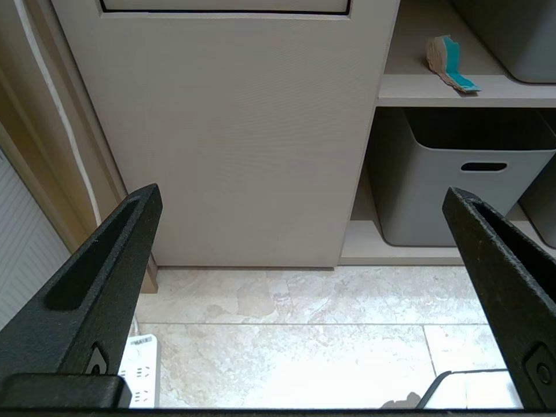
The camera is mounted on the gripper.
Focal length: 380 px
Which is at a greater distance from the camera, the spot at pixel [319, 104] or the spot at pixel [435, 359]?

The spot at pixel [435, 359].

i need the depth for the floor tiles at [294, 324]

31 inches.

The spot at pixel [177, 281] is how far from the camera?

34 inches.

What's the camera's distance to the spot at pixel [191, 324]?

31 inches.

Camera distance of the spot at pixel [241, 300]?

33 inches.

